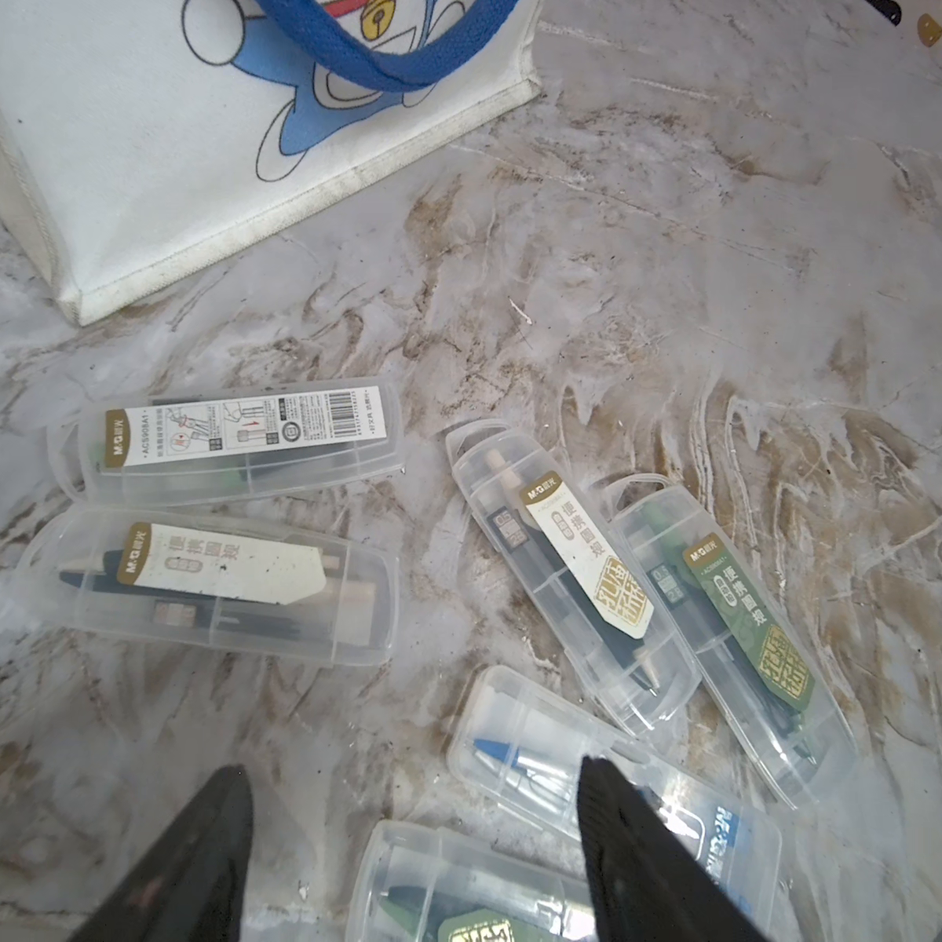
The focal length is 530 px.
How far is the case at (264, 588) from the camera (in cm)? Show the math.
Physical span ≈ 14.7 cm
Edges: (24, 554), (397, 607)
Span in pixels = √((397 - 24)² + (607 - 554)²) = 377 px
Depth = focal length · physical span / span in pixels = 530 · 14.7 / 377 = 20.7 cm
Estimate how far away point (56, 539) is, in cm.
20.8
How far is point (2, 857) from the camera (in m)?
0.172
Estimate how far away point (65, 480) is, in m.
0.217
